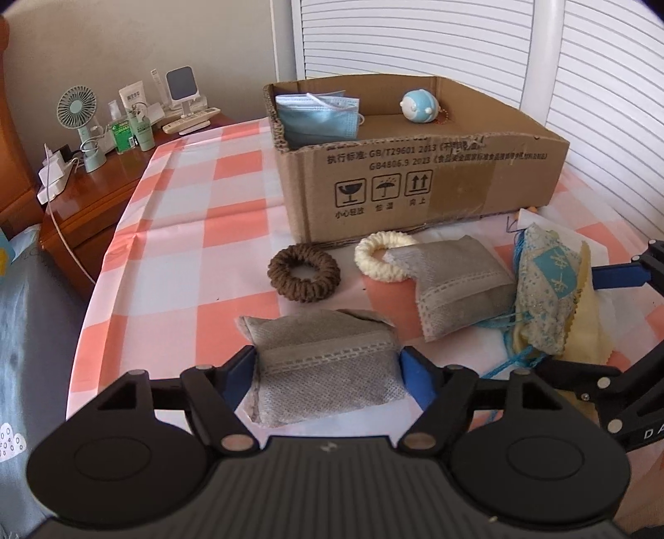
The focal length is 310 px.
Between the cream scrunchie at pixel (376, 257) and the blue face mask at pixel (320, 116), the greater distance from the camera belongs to the blue face mask.
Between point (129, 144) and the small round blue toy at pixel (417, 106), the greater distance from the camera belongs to point (129, 144).
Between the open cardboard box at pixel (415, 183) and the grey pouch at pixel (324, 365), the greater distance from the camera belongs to the open cardboard box.
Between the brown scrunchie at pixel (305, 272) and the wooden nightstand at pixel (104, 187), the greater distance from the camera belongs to the wooden nightstand.
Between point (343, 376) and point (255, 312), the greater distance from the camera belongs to point (255, 312).
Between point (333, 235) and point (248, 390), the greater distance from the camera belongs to point (333, 235).
